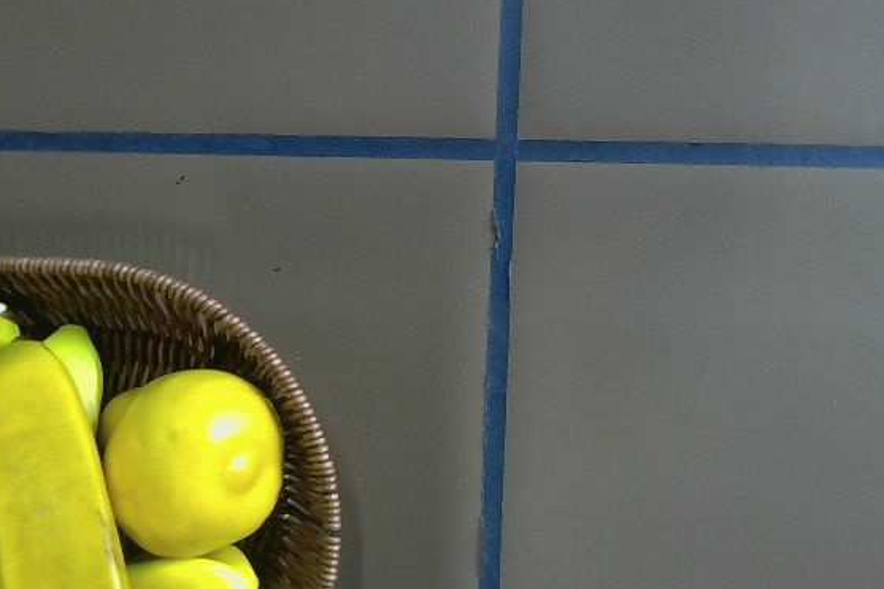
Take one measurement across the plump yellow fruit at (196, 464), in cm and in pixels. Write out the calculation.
Real span ≈ 7.5 cm
Opposite edges: (173, 373), (217, 548)
Span in the image = sqrt((217 - 173)^2 + (548 - 373)^2) = 180 px
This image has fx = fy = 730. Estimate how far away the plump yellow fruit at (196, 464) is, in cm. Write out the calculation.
Depth = focal length * real span / span in the image = 730 * 7.5 / 180 = 30.4 cm
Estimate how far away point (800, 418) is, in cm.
34.6
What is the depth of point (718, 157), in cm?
34.2
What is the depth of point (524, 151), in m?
0.35
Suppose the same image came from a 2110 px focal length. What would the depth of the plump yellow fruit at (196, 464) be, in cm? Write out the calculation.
Depth = focal length * real span / span in the image = 2110 * 7.5 / 180 = 87.9 cm
